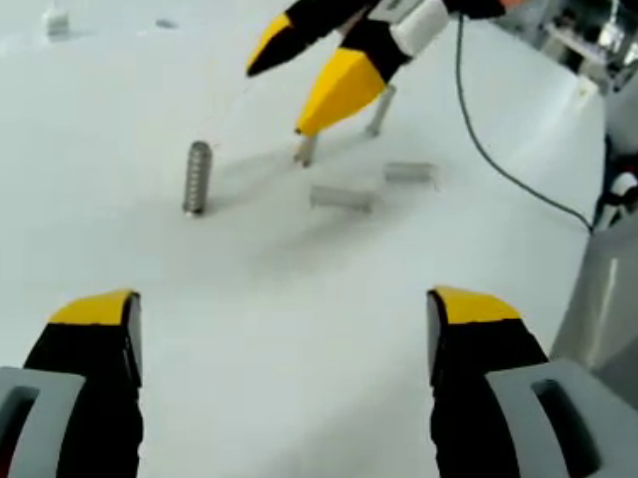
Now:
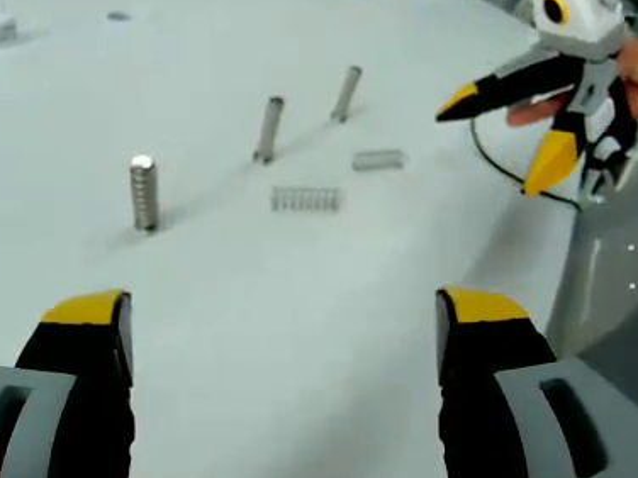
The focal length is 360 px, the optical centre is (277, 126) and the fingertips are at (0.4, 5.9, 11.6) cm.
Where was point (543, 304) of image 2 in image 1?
[554, 317]
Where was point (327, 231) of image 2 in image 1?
[360, 232]
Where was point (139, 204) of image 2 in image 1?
[191, 186]
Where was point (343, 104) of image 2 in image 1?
[378, 119]
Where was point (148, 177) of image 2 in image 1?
[205, 160]
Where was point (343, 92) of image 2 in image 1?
[379, 109]
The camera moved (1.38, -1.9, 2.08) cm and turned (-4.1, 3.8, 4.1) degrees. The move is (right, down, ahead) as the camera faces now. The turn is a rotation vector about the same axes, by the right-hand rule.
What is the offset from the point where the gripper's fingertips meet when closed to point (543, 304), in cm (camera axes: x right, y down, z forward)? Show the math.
Match in image 1: (554, 317)
Lens distortion: significant, but it mostly cancels in the depth
Without the rotation = (554, 317) rotated by (4.1, -3.8, -4.1) degrees = (521, 260)
Shift in y = 260 - 304 = -44 px
Pixels from centre = 260 - 126 = 134 px
Depth = (focal length · move down - pixels from centre · move ahead) / shift = (360 · (-1.9) - 134 · 2.08) / (-44) = (-684 - 278.72) / (-44) = -962.72 / (-44) = 21.9 cm
Right of the camera ≈ 23.0 cm
Down from the camera ≈ 15.4 cm
Offset = (right, down, depth) - fingertips = (23.0, 15.4, 21.9) - (0.4, 5.9, 11.6) = (22.6, 9.5, 10.3) cm
Would the fingertips close on that exact spot? no
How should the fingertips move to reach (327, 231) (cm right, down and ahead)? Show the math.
Match in image 1: (360, 232)
Lens distortion: small
Without the rotation = (360, 232) rotated by (4.1, -3.8, -4.1) degrees = (340, 198)
Shift in y = 198 - 231 = -33 px
Pixels from centre = 198 - 126 = 72 px
Depth = (focal length · move down - pixels from centre · move ahead) / shift = (360 · (-1.9) - 72 · 2.08) / (-33) = (-684 - 149.76) / (-33) = -833.76 / (-33) = 25.3 cm
Right of the camera ≈ 3.7 cm
Down from the camera ≈ 7.7 cm
Offset = (right, down, depth) - fingertips = (3.7, 7.7, 25.3) - (0.4, 5.9, 11.6) = (3.3, 1.8, 13.7) cm
Would the fingertips close on that exact spot? no
